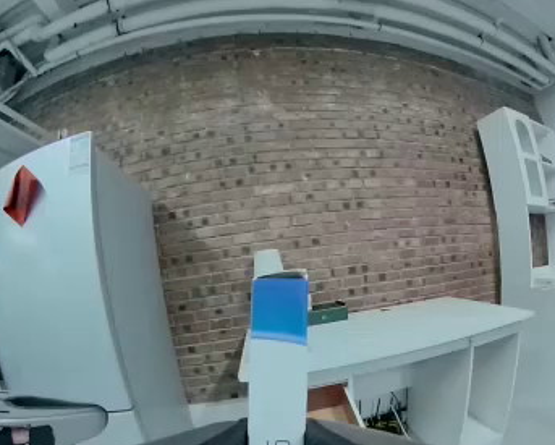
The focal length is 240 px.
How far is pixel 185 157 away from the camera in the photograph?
1348 millimetres

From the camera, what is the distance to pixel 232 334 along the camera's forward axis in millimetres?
1183

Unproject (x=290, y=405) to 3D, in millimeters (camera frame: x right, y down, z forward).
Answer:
(5, 72, 78)

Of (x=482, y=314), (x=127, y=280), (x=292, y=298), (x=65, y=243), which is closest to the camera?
(x=292, y=298)

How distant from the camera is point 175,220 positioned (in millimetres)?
1274

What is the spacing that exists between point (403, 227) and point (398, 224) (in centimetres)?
3.9

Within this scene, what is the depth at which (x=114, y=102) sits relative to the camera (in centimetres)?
138.6

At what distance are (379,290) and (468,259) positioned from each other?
0.76 meters

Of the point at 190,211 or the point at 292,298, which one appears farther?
the point at 190,211

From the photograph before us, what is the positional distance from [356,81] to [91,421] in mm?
1960

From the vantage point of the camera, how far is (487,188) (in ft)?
5.21

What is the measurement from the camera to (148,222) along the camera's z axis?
1115mm

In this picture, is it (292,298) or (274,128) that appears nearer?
(292,298)

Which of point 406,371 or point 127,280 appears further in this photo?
point 406,371

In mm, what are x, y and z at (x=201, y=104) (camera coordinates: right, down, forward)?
(-435, -708, 1427)

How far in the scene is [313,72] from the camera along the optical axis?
156.1 centimetres

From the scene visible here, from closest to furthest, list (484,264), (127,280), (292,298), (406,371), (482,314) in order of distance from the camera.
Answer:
(292,298) → (127,280) → (482,314) → (406,371) → (484,264)

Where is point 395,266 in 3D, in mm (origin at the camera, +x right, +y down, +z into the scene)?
(707, 233, 1365)

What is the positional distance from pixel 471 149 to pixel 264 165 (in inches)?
61.65

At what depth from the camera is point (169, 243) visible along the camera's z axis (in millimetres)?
1245

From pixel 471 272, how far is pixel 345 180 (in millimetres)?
1107

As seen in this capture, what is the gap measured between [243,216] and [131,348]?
842 millimetres

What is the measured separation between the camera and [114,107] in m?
1.38
